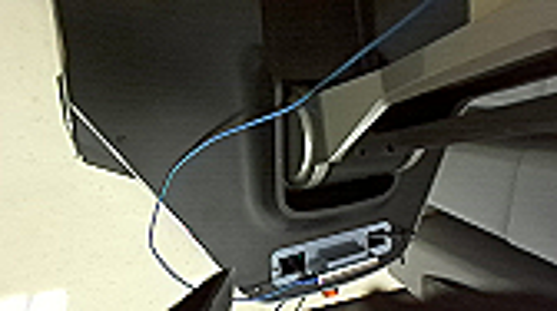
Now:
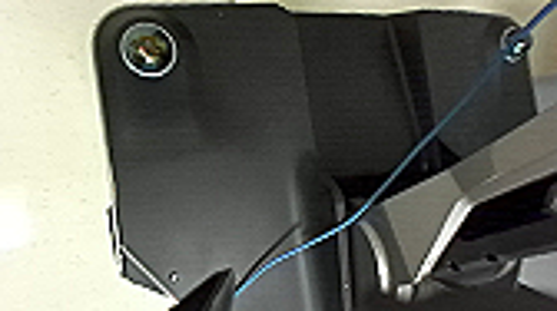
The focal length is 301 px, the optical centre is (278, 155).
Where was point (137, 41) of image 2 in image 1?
out of view
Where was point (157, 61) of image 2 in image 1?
out of view
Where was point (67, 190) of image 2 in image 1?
[17, 86]
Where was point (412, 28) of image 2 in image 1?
out of view
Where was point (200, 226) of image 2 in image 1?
[148, 98]
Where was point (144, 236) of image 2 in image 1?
[93, 100]
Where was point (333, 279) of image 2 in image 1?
[268, 156]
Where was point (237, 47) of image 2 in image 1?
out of view
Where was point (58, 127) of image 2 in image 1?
[4, 18]
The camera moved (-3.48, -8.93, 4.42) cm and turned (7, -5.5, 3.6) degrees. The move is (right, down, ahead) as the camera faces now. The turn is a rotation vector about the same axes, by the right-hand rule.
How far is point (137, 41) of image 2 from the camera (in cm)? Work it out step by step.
In image 1: out of view, so can't triangulate
Depth: about 29.8 cm
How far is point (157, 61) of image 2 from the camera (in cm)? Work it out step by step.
In image 1: out of view, so can't triangulate
Depth: about 30.6 cm
